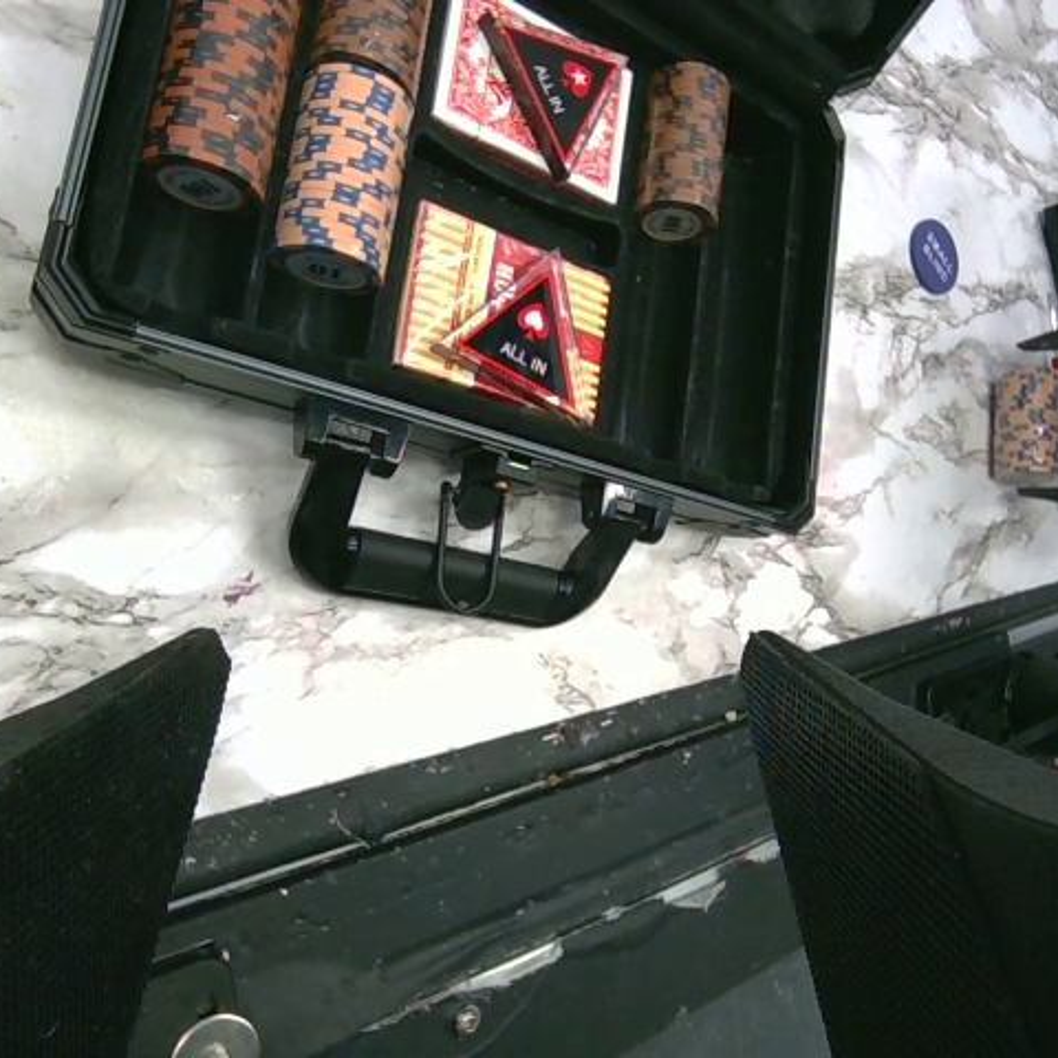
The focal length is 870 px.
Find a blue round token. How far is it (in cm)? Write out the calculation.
Pixel: (933, 243)
Opposite edges: (934, 221), (934, 292)
Apparent size = 292 − 221 = 71 px
Actual size ≈ 4.6 cm
Distance from the camera = focal length × actual size ÷ apparent size = 870 × 4.6 ÷ 71 = 56.4 cm
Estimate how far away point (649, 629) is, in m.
0.408
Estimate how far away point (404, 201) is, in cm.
32.4
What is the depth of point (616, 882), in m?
0.390
